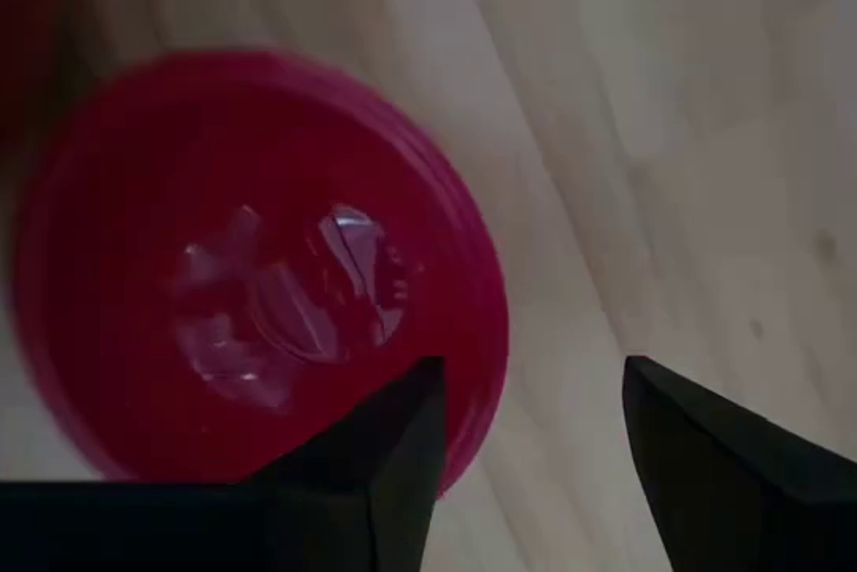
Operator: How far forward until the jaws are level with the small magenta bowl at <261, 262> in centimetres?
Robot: The small magenta bowl at <261, 262> is 5.0 cm ahead.
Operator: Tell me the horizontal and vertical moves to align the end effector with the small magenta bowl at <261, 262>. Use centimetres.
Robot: Correction is 7.6 cm to the left and 0.9 cm up.
